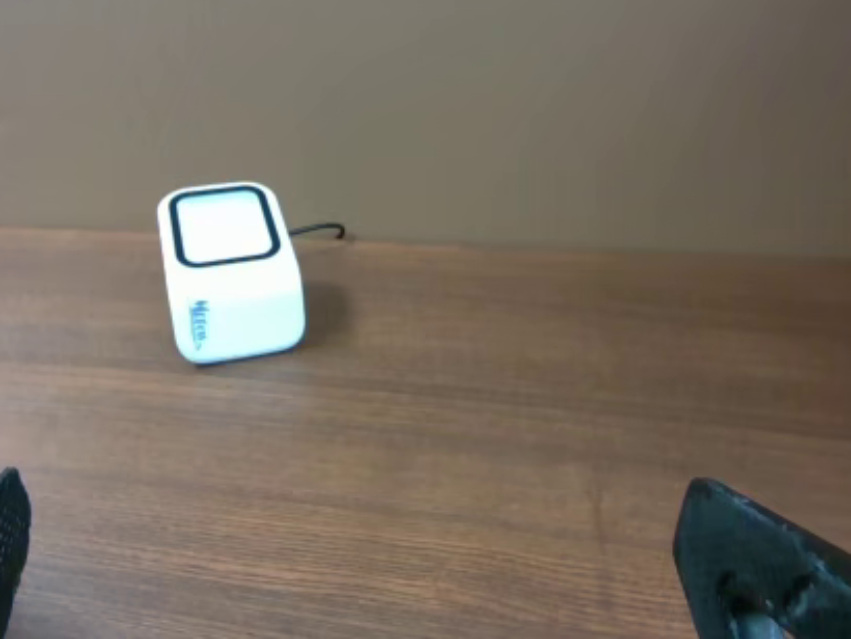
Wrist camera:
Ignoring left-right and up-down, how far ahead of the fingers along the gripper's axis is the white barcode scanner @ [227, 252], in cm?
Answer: about 35.3 cm
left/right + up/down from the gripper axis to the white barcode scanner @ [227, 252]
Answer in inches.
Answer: 3.5 in to the left; 4.5 in down
